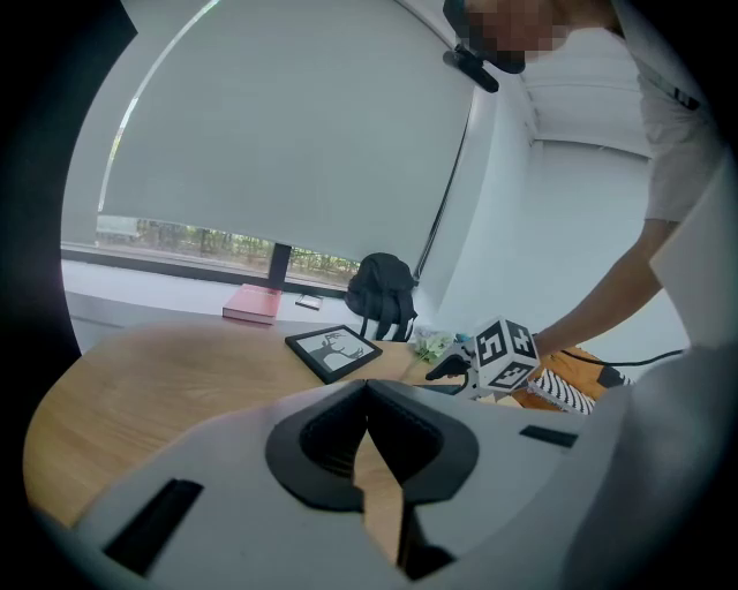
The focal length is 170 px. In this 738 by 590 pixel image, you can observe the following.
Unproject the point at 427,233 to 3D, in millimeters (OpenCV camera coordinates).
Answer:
(423, -438, 1096)

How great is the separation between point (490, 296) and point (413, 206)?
1.235 m

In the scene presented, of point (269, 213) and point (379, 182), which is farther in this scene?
point (379, 182)

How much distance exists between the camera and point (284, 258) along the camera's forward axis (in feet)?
2.380

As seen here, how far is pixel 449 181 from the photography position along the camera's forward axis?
101.5 cm

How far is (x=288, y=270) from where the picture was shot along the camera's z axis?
2.825 feet

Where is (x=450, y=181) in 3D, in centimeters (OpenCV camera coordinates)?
(60.5, -82.4, 102.0)

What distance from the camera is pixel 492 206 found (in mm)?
998

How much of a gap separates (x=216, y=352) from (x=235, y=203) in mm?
563

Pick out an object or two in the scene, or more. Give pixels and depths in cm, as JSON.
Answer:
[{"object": "pink book", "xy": [253, 302], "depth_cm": 54.9}, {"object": "black backpack", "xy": [382, 295], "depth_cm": 84.6}]

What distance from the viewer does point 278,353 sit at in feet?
1.079

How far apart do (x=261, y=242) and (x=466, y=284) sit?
1296 millimetres

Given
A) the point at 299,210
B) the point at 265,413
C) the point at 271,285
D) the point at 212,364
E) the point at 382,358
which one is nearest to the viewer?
the point at 265,413

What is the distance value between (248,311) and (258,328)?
15.8 centimetres

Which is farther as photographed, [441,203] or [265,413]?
[441,203]

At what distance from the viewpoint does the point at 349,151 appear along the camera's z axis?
0.644m

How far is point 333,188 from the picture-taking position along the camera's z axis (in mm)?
686

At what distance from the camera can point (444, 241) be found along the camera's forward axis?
1079 mm
